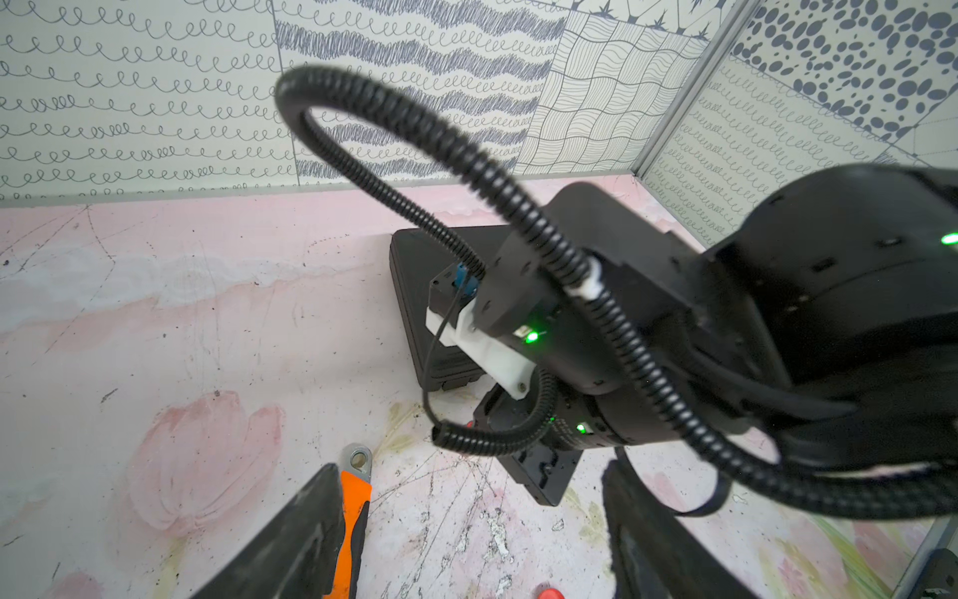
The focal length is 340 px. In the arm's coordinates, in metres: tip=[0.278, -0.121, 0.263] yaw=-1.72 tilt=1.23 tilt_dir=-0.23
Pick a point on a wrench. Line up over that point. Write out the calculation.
Wrench: at (355, 518)
Spot straight below the gripper: (404, 575)
Gap right in the picture ≈ -0.046 m
Gap up in the picture ≈ 0.032 m
Picture right, in the arm's axes = (cos(yaw), sin(yaw)) = (cos(-1.72), sin(-1.72)) = (-0.149, -0.989)
Picture up, in the arm's axes = (-sin(yaw), cos(yaw)) = (0.989, -0.149)
Move = gap right × picture right + gap up × picture up = -0.046 × (-0.149, -0.989) + 0.032 × (0.989, -0.149) = (0.039, 0.041) m
New position = tip + move = (0.278, -0.121) + (0.039, 0.041) = (0.317, -0.080) m
Distance to move = √(0.039² + 0.041²) = 0.057 m
Lined up before moving (within 0.02 m)? 0.057 ≥ 0.02, so no
